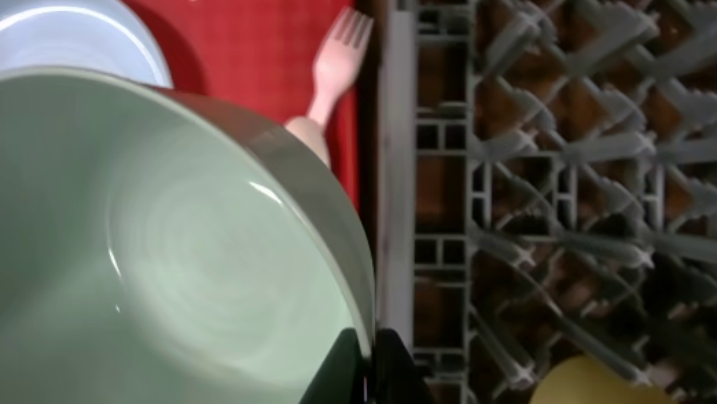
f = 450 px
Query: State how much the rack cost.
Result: I can't tell the rack's price from a photo.
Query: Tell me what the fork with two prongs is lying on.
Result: The fork actually has four prongs, and it's lying on something red.
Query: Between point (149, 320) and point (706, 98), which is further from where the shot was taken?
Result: Point (706, 98) sits farther back.
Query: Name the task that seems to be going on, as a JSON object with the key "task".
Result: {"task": "moving dishes to or from a dish rack"}
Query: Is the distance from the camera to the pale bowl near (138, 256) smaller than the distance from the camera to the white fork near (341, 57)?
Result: yes
